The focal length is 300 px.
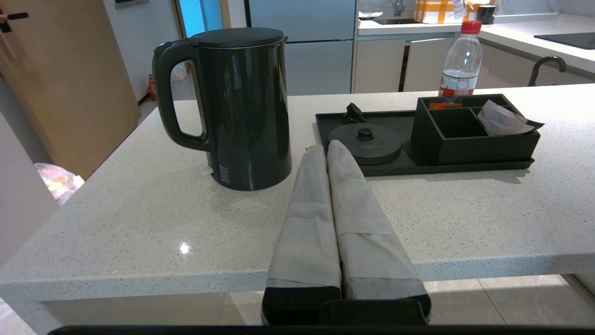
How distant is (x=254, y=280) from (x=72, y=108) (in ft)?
7.007

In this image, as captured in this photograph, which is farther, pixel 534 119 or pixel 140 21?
pixel 140 21

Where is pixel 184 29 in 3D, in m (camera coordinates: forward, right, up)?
(4.071, -1.548, 1.957)

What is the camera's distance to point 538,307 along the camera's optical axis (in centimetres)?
119.9

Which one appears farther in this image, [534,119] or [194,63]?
[534,119]

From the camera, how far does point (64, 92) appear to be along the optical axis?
1.836 m

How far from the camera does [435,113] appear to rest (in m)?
0.553

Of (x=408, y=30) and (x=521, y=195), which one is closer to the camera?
(x=521, y=195)

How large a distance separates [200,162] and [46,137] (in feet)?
5.493

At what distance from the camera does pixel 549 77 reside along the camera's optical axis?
1.200 meters

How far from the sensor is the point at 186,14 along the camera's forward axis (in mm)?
4047

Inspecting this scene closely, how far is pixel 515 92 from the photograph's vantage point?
0.830 meters

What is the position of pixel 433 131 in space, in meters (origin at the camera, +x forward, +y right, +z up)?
(0.518, 0.232, 0.071)

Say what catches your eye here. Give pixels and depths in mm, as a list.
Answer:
- tall black kettle (241, 107): 418 mm
- whitish sachet (499, 120): 504 mm
- black kettle tray (465, 164): 516 mm

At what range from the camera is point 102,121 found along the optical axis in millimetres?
2215

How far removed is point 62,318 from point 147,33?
12.183 ft

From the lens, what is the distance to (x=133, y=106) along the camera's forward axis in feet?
8.885

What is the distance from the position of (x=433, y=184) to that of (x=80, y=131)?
2218 millimetres
